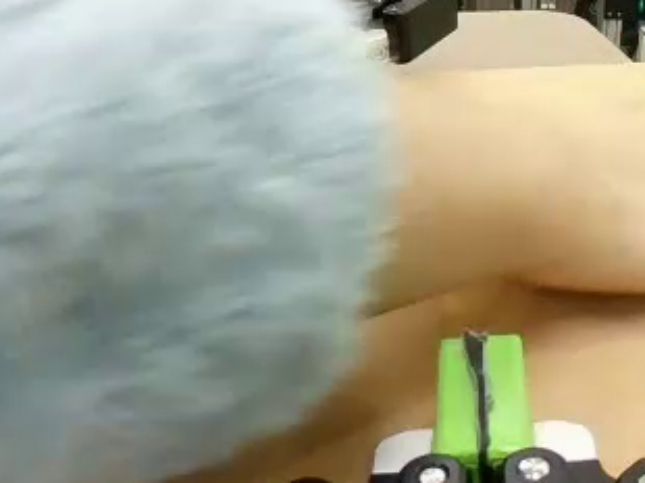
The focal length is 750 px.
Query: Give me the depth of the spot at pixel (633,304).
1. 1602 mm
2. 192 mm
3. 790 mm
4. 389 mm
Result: 2.
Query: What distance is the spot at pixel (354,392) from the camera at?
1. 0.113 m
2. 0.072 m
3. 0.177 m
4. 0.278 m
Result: 3.
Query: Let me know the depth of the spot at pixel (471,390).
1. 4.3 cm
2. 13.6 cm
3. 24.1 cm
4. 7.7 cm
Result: 2.
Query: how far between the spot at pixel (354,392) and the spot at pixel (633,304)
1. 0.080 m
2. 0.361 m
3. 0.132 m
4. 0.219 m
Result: 1.
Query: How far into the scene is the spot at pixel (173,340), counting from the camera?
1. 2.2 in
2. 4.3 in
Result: 2.
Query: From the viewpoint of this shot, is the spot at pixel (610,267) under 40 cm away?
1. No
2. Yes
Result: 2.
